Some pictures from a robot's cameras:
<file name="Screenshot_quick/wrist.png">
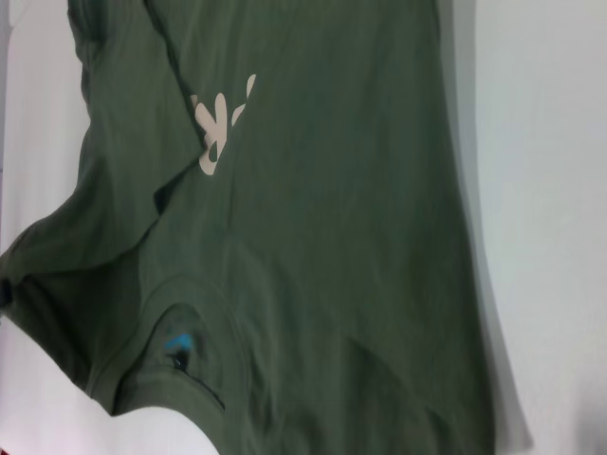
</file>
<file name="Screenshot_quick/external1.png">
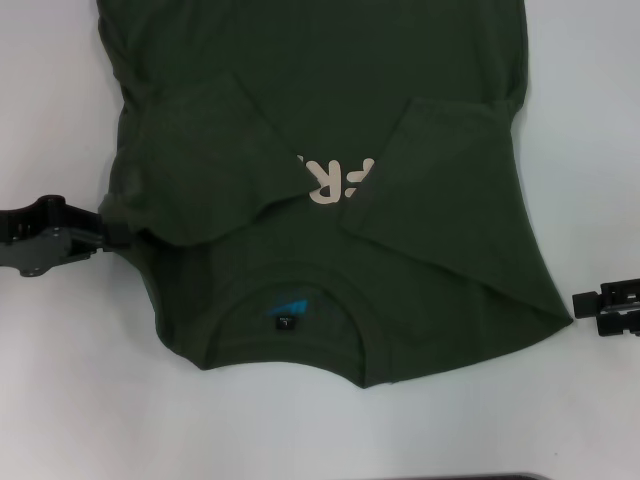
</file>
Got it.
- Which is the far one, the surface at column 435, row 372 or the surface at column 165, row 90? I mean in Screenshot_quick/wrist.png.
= surface at column 165, row 90
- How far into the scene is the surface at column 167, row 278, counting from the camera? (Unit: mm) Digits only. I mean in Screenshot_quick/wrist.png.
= 423
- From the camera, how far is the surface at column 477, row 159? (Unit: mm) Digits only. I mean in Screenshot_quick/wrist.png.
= 226
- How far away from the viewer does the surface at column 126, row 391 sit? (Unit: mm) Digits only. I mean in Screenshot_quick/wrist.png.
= 459
